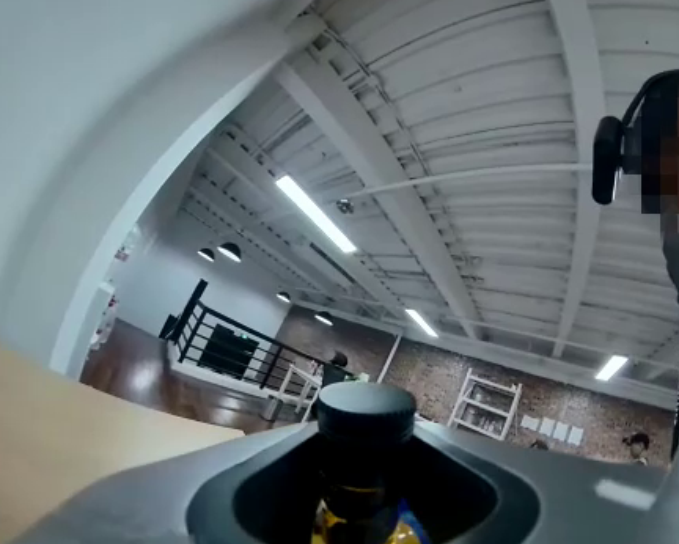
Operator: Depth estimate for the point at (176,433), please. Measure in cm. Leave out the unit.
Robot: 54.0
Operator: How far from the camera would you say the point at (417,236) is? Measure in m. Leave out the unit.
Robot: 2.457
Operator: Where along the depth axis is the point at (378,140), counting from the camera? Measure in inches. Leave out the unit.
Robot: 76.6
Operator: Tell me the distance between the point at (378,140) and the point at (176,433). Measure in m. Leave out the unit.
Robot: 2.298
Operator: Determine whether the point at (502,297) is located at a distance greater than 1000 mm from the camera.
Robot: yes
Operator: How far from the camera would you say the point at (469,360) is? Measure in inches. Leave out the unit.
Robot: 171.3
